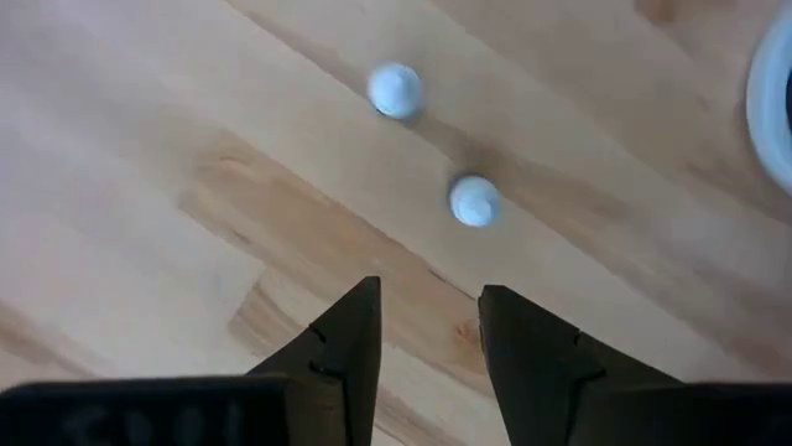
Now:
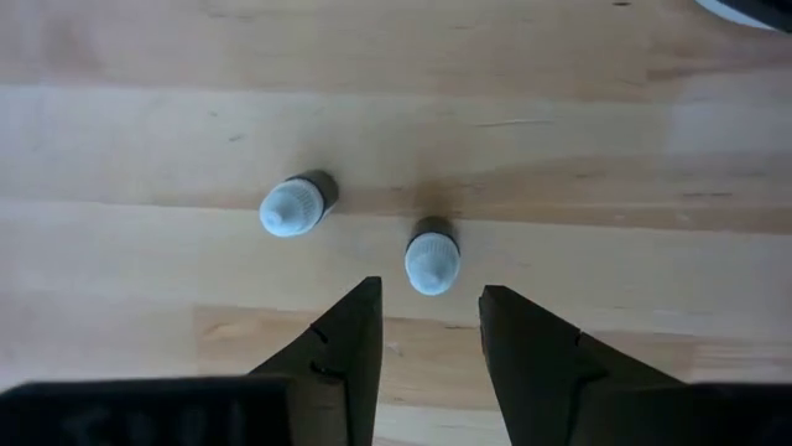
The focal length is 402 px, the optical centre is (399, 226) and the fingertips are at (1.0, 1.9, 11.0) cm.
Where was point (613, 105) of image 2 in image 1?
[652, 171]
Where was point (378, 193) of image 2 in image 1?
[444, 130]
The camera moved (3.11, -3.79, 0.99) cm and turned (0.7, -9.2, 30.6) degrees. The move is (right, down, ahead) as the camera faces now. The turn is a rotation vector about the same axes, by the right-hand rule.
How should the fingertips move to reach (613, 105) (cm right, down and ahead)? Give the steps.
In image 1: (652, 171)
Lens distortion: small
With the camera's turn undone = (652, 171) rotated by (-0.7, 9.2, -30.6) degrees = (676, 17)
Disparity in y = 17 − 105 = -88 px
Pixels from centre = 17 − 226 = -209 px
Depth = (focal length × move down − pixels from centre × move ahead) / disparity = (402 × (-3.79) − (-209) × 0.99) / (-88) = (-1523.58 − (-206.91)) / (-88) = -1316.67 / (-88) = 15.0 cm
Right of the camera = (x − centre x) × depth / focal length = (613 − 399) × 15.0 / 402 = 8.0 cm
Down from the camera = (y − centre y) × depth / focal length = (105 − 226) × 15.0 / 402 = -4.5 cm
Offset = (right, down, depth) − fingertips = (8.0, -4.5, 15.0) − (1.0, 1.9, 11.0) = (7.0, -6.4, 4.0) cm
Between the fingers? no
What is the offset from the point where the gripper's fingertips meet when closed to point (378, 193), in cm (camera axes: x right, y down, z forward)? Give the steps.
In image 1: (444, 130)
Lens distortion: small
With the camera's turn undone = (444, 130) rotated by (-0.7, 9.2, -30.6) degrees = (452, 106)
Disparity in y = 106 − 193 = -87 px
Pixels from centre = 106 − 226 = -120 px
Depth = (focal length × move down − pixels from centre × move ahead) / disparity = (402 × (-3.79) − (-120) × 0.99) / (-87) = (-1523.58 − (-118.8)) / (-87) = -1404.78 / (-87) = 16.1 cm
Right of the camera = (x − centre x) × depth / focal length = (378 − 399) × 16.1 / 402 = -0.8 cm
Down from the camera = (y − centre y) × depth / focal length = (193 − 226) × 16.1 / 402 = -1.3 cm
Offset = (right, down, depth) − fingertips = (-0.8, -1.3, 16.1) − (1.0, 1.9, 11.0) = (-1.8, -3.2, 5.1) cm
Between the fingers? no
